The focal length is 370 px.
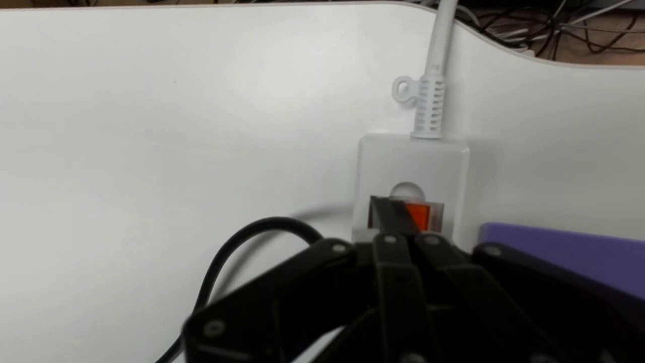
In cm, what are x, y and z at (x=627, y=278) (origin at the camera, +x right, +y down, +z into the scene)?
(15.1, 4.8, 18.5)

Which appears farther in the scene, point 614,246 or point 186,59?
point 186,59

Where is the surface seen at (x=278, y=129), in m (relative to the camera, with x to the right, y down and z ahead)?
(-0.027, -0.032, 0.221)

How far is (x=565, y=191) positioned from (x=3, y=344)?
1.467 feet

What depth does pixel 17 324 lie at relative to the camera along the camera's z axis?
0.315m

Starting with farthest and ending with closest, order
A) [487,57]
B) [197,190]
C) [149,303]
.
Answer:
[149,303], [197,190], [487,57]

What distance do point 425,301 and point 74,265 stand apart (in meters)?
0.294

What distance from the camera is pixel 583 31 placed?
2.559ft

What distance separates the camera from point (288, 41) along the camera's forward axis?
0.209 meters

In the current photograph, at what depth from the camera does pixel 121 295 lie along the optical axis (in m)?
0.278

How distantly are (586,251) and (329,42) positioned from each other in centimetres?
17.3

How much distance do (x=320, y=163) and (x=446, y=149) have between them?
0.238ft

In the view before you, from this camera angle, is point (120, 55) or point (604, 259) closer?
point (604, 259)

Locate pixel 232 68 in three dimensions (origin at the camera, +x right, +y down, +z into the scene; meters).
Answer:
(-0.055, -0.068, 0.222)

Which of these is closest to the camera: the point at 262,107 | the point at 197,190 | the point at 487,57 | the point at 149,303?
the point at 487,57

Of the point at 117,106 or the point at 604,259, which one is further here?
the point at 117,106

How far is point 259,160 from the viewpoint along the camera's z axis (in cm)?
22.8

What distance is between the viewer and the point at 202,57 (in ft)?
0.740

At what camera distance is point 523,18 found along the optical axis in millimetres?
783

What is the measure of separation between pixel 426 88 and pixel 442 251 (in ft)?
0.313

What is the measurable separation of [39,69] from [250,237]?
19.3 centimetres

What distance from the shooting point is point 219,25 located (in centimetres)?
21.9

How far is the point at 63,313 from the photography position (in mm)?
298
